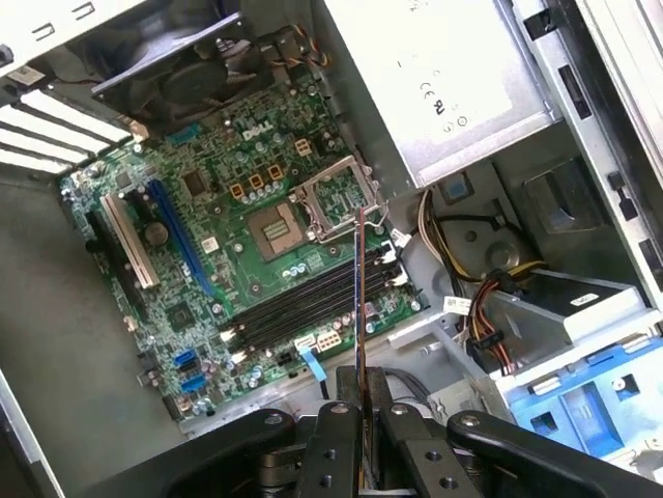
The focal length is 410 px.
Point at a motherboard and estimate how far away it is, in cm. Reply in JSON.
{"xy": [218, 228], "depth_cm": 35.6}
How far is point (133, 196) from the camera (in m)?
0.35
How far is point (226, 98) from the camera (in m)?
0.29
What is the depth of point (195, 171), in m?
0.35
